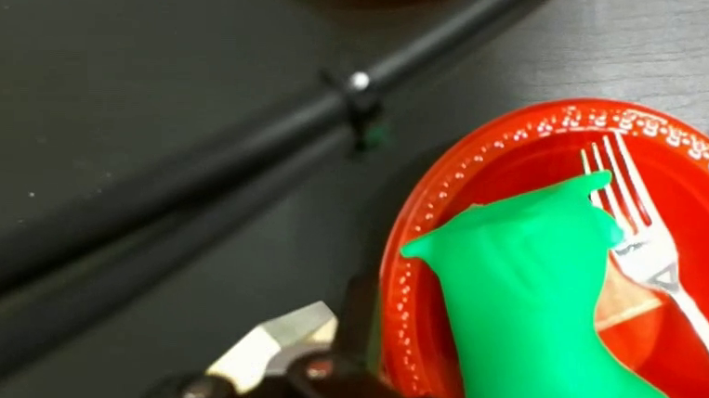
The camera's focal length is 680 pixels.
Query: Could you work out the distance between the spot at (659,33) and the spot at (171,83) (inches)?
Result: 9.3 in.
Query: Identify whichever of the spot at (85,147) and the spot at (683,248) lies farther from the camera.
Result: The spot at (85,147).
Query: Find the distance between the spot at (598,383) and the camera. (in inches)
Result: 9.2 in.
